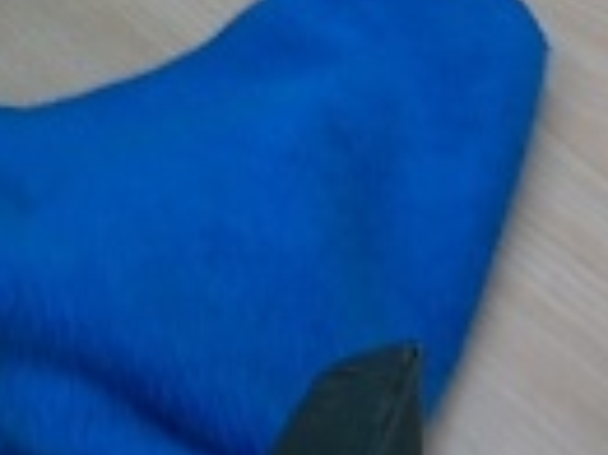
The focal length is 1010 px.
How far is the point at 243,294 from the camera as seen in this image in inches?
7.48

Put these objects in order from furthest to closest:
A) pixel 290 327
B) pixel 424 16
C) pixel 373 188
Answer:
pixel 424 16, pixel 373 188, pixel 290 327

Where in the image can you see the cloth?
[76, 239]

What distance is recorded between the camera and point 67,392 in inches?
7.12

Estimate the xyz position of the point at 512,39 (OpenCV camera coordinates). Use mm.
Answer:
(51, -46, 247)

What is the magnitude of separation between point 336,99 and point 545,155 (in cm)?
5.0

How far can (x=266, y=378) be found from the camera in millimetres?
179

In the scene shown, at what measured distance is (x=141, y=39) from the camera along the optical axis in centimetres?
27.7

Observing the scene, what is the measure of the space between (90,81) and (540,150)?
110mm

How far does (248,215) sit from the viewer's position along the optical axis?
0.662 feet

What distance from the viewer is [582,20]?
266 mm

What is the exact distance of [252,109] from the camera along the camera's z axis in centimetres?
22.8

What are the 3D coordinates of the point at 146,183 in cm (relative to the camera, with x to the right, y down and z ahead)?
(-2.9, -0.8, 20.9)

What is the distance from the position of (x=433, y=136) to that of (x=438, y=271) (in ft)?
0.126

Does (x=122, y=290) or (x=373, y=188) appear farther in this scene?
(x=373, y=188)

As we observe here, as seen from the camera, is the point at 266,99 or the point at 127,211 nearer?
the point at 127,211

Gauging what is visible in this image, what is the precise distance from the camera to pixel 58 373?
7.20 inches

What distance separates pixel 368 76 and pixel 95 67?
0.071 metres
